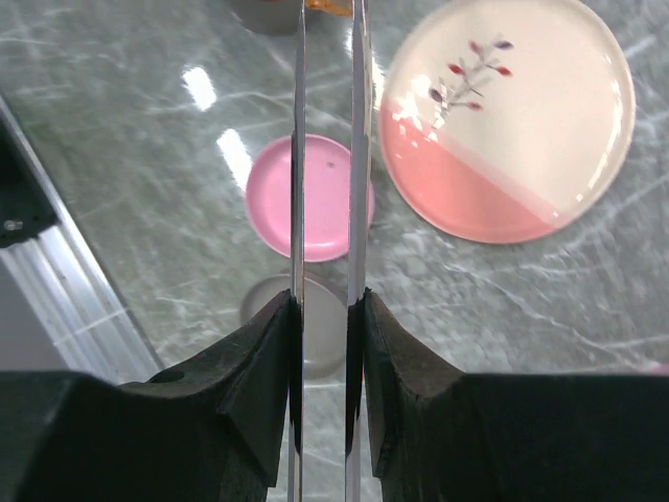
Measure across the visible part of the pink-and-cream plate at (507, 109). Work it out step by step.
Physical size ~ 20.9 cm
Edges: (379, 121), (633, 121)
Apparent size = 633 - 379 = 254 px
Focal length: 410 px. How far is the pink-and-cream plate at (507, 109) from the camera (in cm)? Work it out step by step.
Depth = focal length * physical size / apparent size = 410 * 20.9 / 254 = 33.7 cm
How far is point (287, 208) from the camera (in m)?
0.379
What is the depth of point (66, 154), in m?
0.395
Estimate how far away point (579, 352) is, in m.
0.386
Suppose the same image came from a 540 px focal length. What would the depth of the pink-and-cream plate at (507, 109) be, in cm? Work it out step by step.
Depth = focal length * physical size / apparent size = 540 * 20.9 / 254 = 44.4 cm
